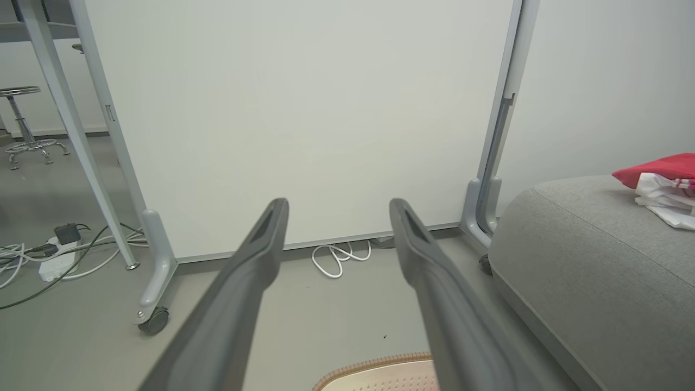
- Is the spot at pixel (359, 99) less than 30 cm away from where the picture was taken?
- No
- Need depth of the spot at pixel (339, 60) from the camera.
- The depth is 62.6 cm.
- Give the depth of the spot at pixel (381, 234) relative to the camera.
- That's 87.7 cm.
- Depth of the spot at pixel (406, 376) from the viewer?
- Approximately 43.6 cm.
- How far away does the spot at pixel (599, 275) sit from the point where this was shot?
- 41.0 cm.
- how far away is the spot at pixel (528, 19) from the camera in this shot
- Somewhere near 67.0 cm.
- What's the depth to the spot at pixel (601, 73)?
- Maybe 76.8 cm.
